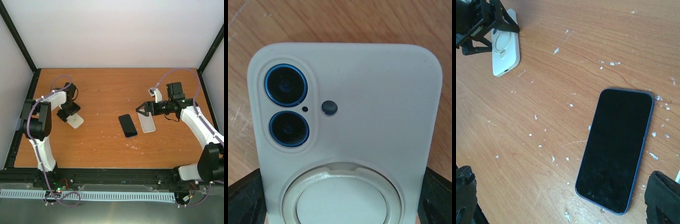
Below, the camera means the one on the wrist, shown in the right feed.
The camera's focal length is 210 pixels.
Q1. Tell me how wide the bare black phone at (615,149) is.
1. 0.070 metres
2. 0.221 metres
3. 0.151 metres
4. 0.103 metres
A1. 1

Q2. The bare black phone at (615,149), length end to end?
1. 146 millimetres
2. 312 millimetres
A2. 1

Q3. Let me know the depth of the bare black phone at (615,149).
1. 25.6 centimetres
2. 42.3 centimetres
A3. 1

